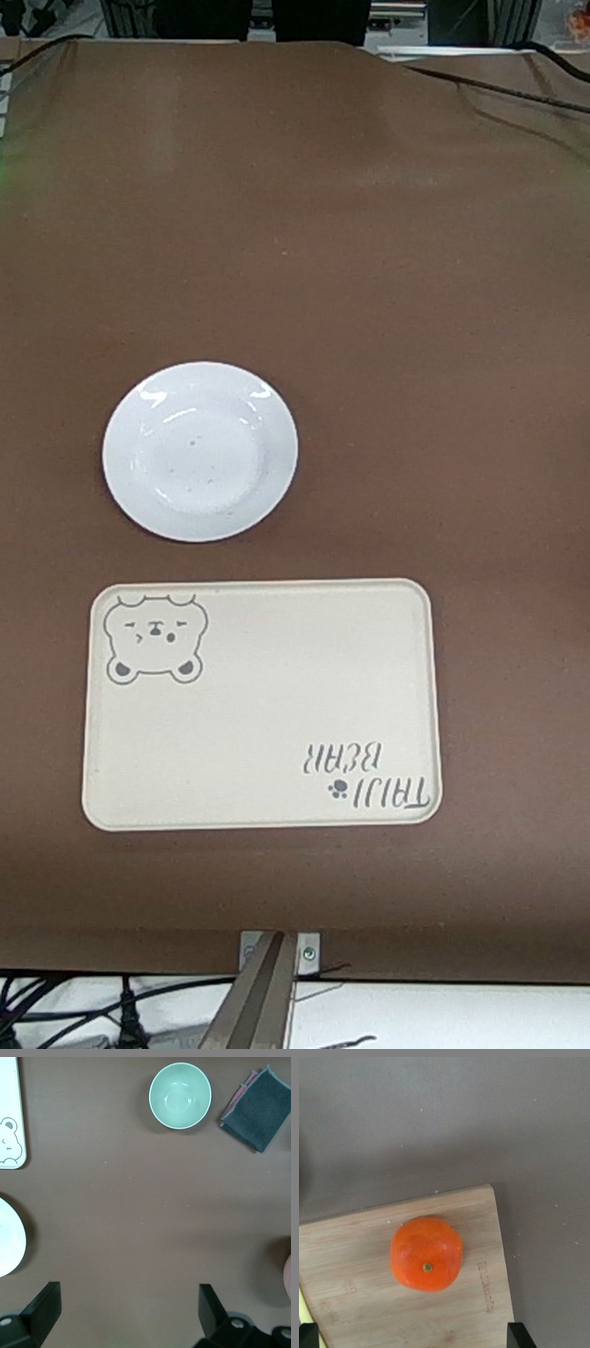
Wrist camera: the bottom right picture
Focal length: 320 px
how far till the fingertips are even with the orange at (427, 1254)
Close to 13.0cm.
